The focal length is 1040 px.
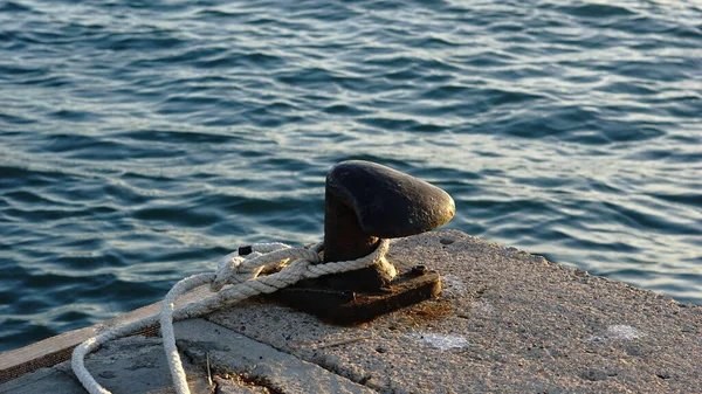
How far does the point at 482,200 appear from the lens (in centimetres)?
602

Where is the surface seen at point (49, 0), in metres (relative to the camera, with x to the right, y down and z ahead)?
(-3.17, -2.07, 10.91)

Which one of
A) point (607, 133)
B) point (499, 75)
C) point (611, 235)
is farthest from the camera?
point (499, 75)

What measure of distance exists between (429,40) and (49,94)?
332 centimetres

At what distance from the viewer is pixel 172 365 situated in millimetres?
2359

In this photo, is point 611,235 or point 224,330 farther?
point 611,235

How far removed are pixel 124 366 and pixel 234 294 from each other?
0.37 metres

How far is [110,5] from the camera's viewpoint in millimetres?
10453

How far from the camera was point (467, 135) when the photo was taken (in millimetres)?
6973

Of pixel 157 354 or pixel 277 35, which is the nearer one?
pixel 157 354

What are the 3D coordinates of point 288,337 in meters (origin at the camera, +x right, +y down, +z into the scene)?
(-0.16, 0.35, 2.60)

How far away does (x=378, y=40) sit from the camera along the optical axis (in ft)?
30.2

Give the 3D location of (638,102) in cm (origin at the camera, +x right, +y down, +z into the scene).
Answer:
(212, -70, 766)

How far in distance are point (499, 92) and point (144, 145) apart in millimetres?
2707

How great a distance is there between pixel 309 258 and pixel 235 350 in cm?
37

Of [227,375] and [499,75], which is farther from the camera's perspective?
[499,75]

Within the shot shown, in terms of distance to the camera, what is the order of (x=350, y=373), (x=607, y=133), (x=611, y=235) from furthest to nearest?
(x=607, y=133), (x=611, y=235), (x=350, y=373)

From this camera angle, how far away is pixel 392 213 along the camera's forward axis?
2559mm

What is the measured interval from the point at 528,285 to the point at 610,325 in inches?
12.2

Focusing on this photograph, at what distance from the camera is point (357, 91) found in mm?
7836

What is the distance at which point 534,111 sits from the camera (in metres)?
7.32

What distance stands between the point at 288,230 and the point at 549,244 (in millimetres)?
1398

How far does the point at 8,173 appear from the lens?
630 centimetres
